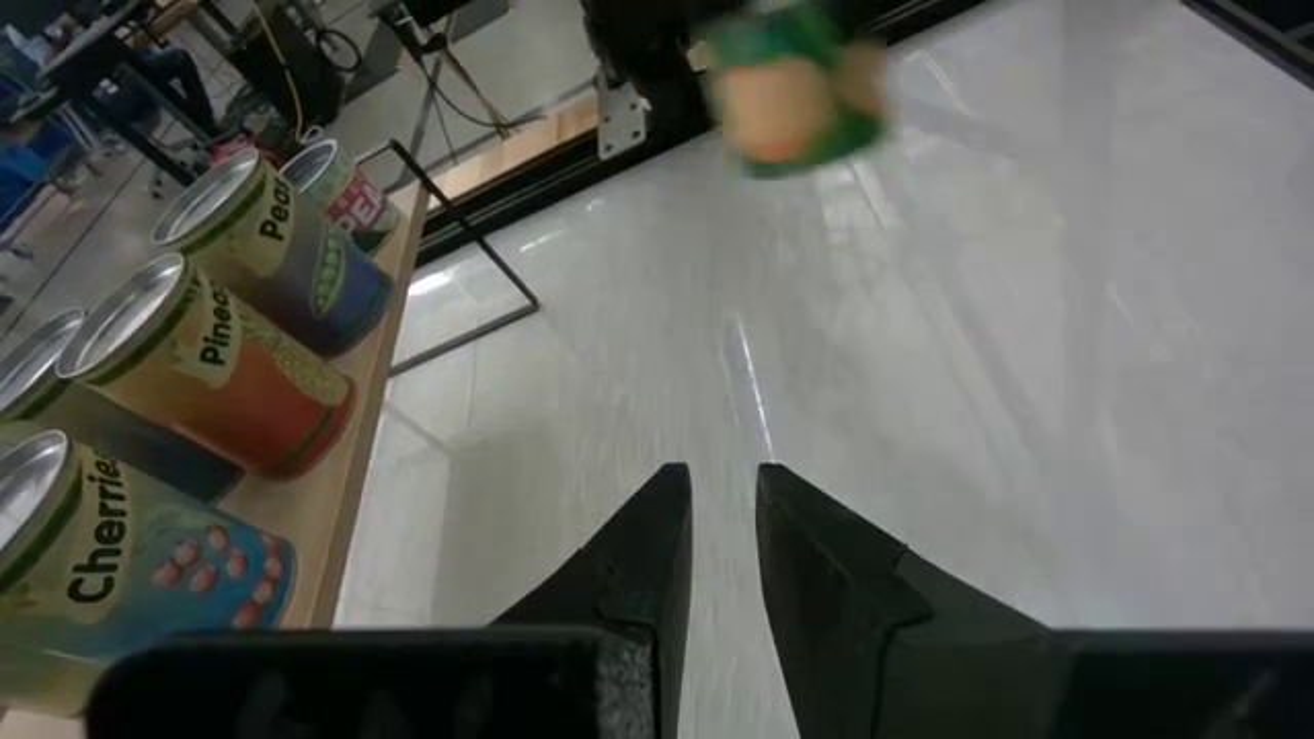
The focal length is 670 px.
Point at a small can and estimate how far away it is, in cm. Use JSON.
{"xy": [175, 349], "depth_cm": 26.9}
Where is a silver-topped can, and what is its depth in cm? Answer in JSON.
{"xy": [321, 171], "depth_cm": 39.3}
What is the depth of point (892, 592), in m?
0.065
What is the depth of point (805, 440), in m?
0.385
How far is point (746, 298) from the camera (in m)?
0.472
